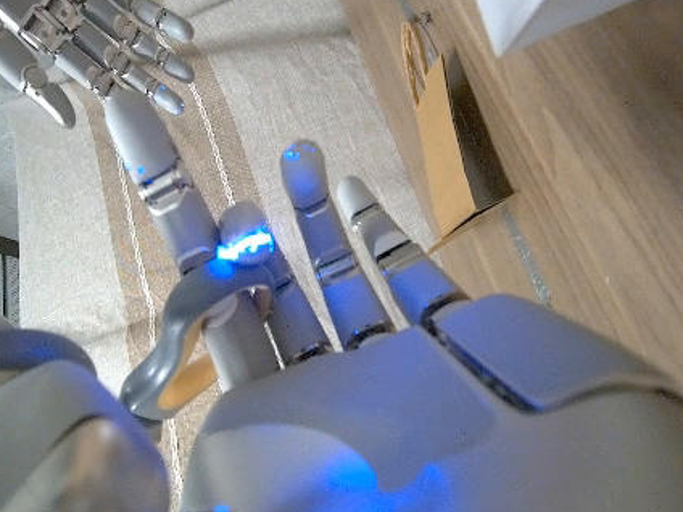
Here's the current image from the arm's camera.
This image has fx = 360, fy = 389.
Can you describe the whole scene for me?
A grey robotic hand fills the foreground, with blue light shining on it and a curved grey and orange object by its fingers. Part of another robotic hand is at the top left. Beneath them is a wooden surface with a beige and grey cloth, and a brown paper bag stands on the right.
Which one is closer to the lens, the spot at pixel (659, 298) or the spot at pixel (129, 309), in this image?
The spot at pixel (659, 298).
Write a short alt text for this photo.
A grey robotic hand lit with blue light holds a curved grey object above a table.
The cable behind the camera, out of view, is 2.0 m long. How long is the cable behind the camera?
The cable is 2.0 m long.
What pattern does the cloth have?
The cloth has beige and light grey bands with white, chain-like lines running along it.
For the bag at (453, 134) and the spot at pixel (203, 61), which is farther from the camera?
The spot at pixel (203, 61).
